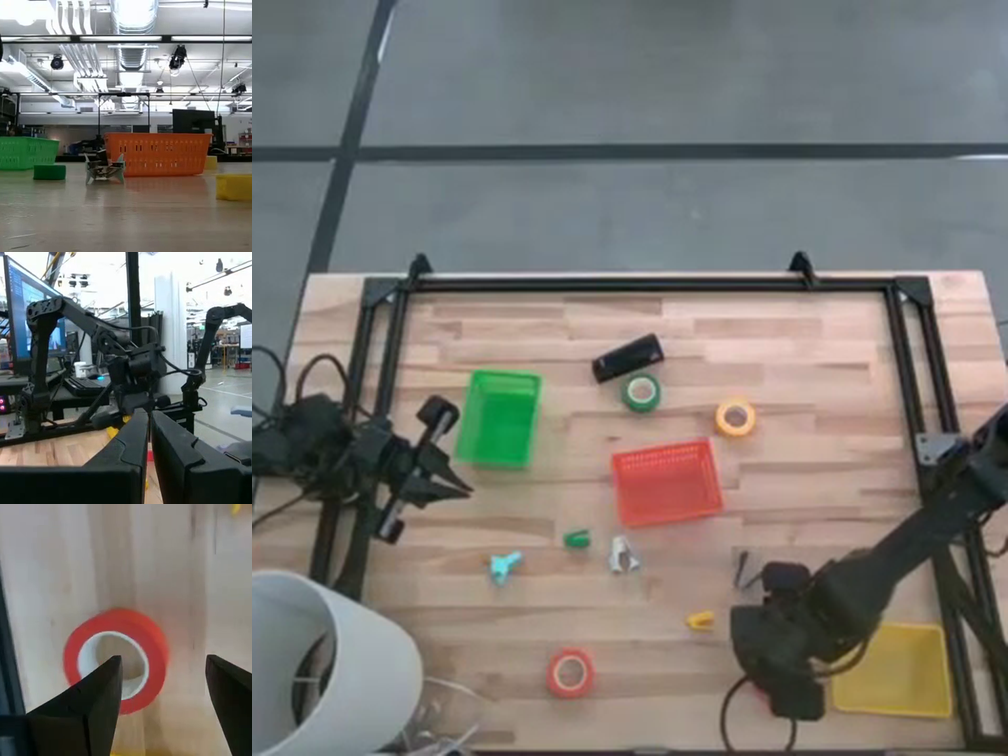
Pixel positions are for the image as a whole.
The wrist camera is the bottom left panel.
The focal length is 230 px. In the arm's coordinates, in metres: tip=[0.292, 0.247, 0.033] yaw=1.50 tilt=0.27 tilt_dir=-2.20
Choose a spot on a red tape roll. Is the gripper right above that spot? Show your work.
Red tape roll: at (158, 652)
Spot straight below the gripper: (177, 646)
Offset right in the picture ≈ -0.008 m
Offset up in the picture ≈ 0.001 m
Picture right, in the arm's axes = (cos(yaw), sin(yaw)) = (cos(1.50), sin(1.50)) = (0.071, 0.997)
Picture up, in the arm's axes = (-sin(yaw), cos(yaw)) = (-0.997, 0.071)
Move = offset right · picture right + offset up · picture up = -0.008 · (0.071, 0.997) + 0.001 · (-0.997, 0.071) = (-0.002, -0.008) m
Target = tip + move = (0.292, 0.247) + (-0.002, -0.008) = (0.290, 0.239) m
Distance to move = √((-0.002)² + (-0.008)²) = 0.008 m
Lined up (within 0.02 m)? 0.008 < 0.02, so yes
